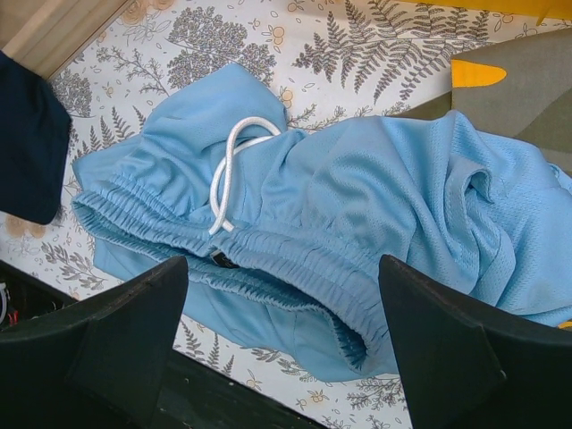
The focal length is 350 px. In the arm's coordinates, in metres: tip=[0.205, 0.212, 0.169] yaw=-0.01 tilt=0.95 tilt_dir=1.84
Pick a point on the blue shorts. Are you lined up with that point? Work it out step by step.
Blue shorts: pixel (357, 206)
Where the gripper would land if lowered straight down: (323, 253)
Gap right in the picture ≈ 0.020 m
Gap up in the picture ≈ 0.028 m
Picture right, in the arm's axes = (cos(yaw), sin(yaw)) = (cos(-0.01), sin(-0.01)) = (1.000, -0.010)
Picture up, in the arm's axes = (-sin(yaw), cos(yaw)) = (0.010, 1.000)
Move = gap right × picture right + gap up × picture up = 0.020 × (1.000, -0.010) + 0.028 × (0.010, 1.000) = (0.020, 0.028) m
Goal = tip + move = (0.205, 0.212) + (0.020, 0.028) = (0.225, 0.240) m
Distance to move = √(0.020² + 0.028²) = 0.034 m
Lined up (within 0.02 m)? 0.034 ≥ 0.02, so no
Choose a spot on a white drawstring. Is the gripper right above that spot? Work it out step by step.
White drawstring: pixel (229, 162)
Where the gripper would land if lowered straight down: (323, 253)
Gap right in the picture ≈ -0.085 m
Gap up in the picture ≈ 0.065 m
Picture right, in the arm's axes = (cos(yaw), sin(yaw)) = (cos(-0.01), sin(-0.01)) = (1.000, -0.010)
Picture up, in the arm's axes = (-sin(yaw), cos(yaw)) = (0.010, 1.000)
Move = gap right × picture right + gap up × picture up = -0.085 × (1.000, -0.010) + 0.065 × (0.010, 1.000) = (-0.084, 0.066) m
Goal = tip + move = (0.205, 0.212) + (-0.084, 0.066) = (0.121, 0.278) m
Distance to move = √((-0.084)² + 0.066²) = 0.107 m
Lined up (within 0.02 m)? 0.107 ≥ 0.02, so no
